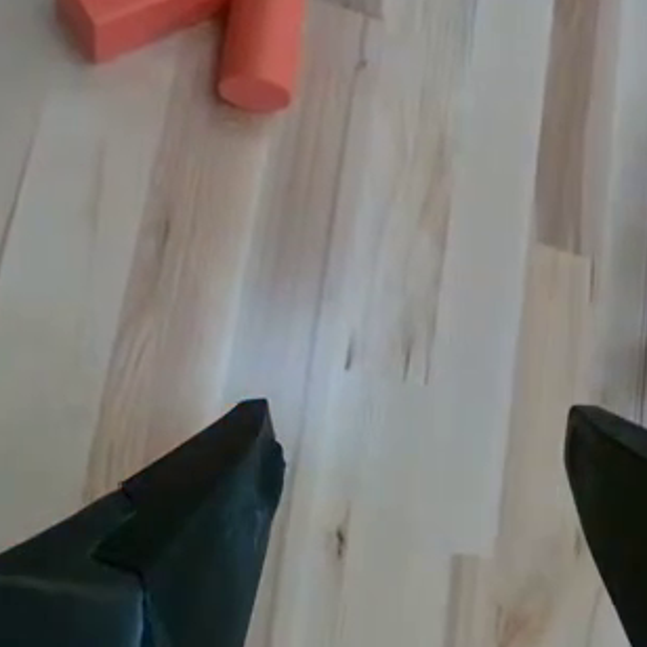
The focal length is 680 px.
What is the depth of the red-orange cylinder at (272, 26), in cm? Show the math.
Real size ≈ 3.1 cm
Edge pixels: (224, 19), (303, 32)
Size in the image = √((303 − 224)² + (32 − 19)²) = 80 px
Distance = focal length × real size ÷ size in the image = 680 × 3.1 ÷ 80 = 26.4 cm
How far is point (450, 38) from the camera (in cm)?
32.8
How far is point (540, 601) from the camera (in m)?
0.309
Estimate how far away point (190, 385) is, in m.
0.265
